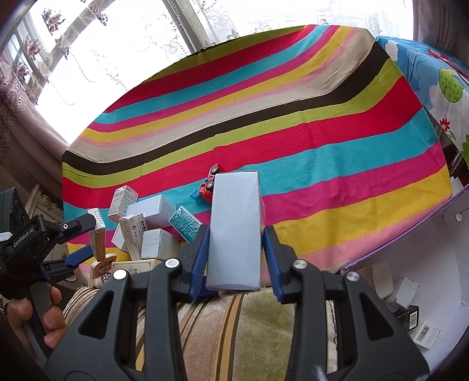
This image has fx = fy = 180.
Before the grasp: does the plain grey box near (234, 205) fit within a 3.1 in grip aperture? Yes or no?
Answer:
yes
Find the depth of the plain grey box near (234, 205). I need it in inches. Just the number.
Answer:
5
Taking depth into account, what's the distance between the plain grey box near (234, 205) and the striped cushion near (234, 322), in inches? Just the number.
Answer:
4
What's the z-distance of the striped cushion near (234, 322) from the camera, in inches? Just the number.
Answer:
5
